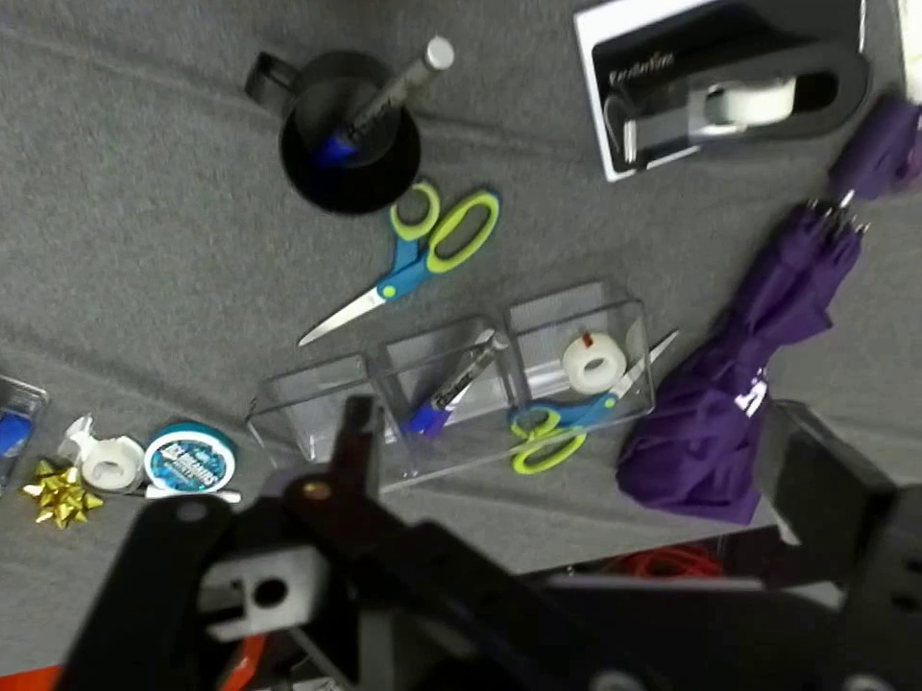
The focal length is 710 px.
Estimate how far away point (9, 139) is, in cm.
47.7
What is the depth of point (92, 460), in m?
0.622
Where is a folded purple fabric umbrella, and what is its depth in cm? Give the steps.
Position in the image: (701, 422)
Endpoints: (671, 513), (880, 100)
Span in pixels = √((880 - 671)² + (513 - 100)²) = 463 px
True span ≈ 41.1 cm
Depth = focal length · true span / span in pixels = 710 · 41.1 / 463 = 63.0 cm
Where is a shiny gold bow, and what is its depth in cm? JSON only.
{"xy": [60, 493], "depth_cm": 63.4}
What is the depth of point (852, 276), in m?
0.656
